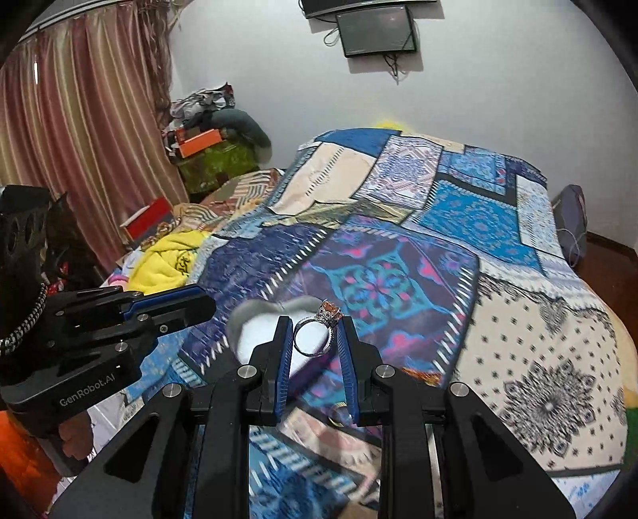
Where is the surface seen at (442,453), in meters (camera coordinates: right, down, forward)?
(0.042, 0.060, 0.052)

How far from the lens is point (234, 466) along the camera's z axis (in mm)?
42

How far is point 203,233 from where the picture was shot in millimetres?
583

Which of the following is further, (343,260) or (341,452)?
(343,260)

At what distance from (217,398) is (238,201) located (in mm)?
1058

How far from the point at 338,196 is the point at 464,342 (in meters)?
0.451

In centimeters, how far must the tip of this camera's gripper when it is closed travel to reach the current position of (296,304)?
10.8

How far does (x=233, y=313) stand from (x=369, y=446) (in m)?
0.174

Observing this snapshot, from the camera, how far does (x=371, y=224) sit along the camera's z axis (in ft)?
1.130

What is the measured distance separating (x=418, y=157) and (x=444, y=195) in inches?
6.35

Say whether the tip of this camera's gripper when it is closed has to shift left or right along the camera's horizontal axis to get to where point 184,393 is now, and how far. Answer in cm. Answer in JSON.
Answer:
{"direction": "left", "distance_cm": 4.2}

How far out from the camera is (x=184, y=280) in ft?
1.600

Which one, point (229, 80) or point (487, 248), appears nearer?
point (487, 248)

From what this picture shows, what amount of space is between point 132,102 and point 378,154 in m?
1.867

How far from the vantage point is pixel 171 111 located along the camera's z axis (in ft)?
4.495

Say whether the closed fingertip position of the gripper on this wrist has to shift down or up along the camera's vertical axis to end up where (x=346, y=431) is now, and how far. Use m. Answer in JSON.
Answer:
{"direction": "down", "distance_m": 0.098}

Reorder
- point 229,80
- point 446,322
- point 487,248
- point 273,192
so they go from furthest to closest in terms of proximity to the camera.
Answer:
point 229,80 > point 273,192 > point 487,248 > point 446,322

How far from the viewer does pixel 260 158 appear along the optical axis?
178.5 centimetres

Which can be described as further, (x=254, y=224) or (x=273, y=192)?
(x=273, y=192)

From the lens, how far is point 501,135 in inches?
35.07

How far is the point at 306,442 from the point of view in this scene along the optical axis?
159 millimetres

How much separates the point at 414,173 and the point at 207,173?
4.552 feet

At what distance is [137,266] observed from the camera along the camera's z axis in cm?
50.8

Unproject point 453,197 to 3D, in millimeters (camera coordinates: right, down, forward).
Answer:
(333, -155, 490)

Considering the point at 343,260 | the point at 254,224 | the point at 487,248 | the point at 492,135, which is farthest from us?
the point at 492,135

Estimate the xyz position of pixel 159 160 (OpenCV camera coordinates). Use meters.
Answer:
(-1.147, -0.782, 1.490)

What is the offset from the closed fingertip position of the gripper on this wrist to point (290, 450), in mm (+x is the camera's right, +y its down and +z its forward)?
(-17, 110, 25)
